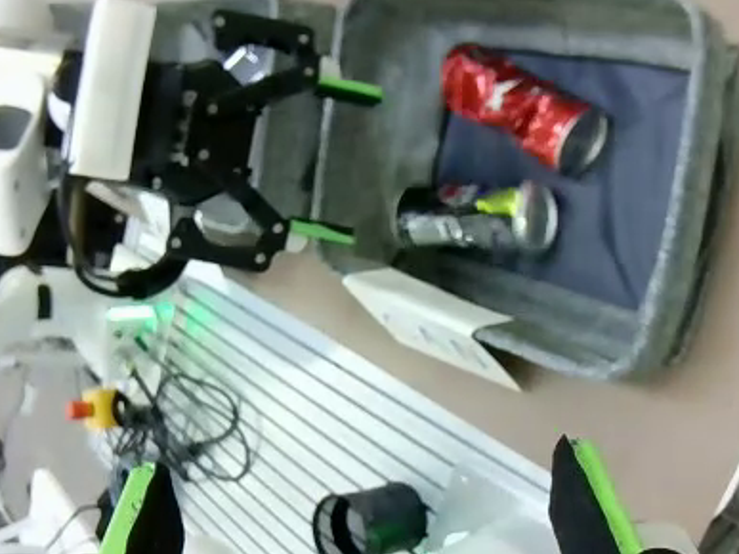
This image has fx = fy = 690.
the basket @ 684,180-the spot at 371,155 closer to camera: the basket @ 684,180
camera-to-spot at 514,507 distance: 646 mm
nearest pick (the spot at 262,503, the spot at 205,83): the spot at 205,83
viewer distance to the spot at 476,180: 540 mm
